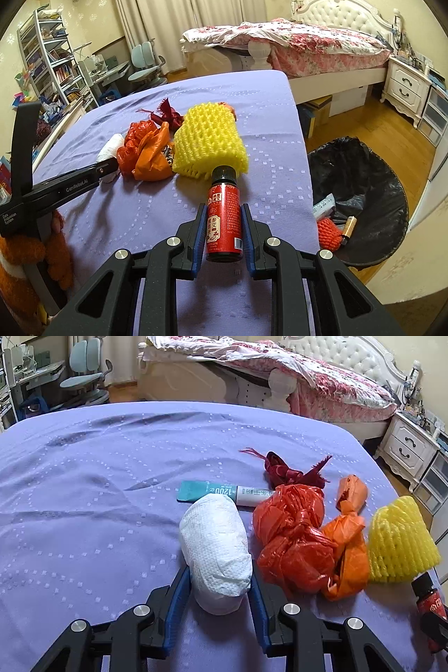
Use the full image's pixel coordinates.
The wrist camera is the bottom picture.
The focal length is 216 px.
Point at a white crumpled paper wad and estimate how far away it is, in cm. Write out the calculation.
Location: (215, 552)
Edge pixels: (186, 562), (248, 546)
Size in the image = √((248 - 186)² + (562 - 546)²) = 64 px
Physical size ≈ 3.4 cm
Distance from the camera = focal length · physical size / size in the image = 216 · 3.4 / 64 = 11.5 cm
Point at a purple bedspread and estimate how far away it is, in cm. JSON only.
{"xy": [57, 509], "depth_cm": 15.5}
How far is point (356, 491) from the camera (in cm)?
18.3
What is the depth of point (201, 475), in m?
0.200
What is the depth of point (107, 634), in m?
0.066
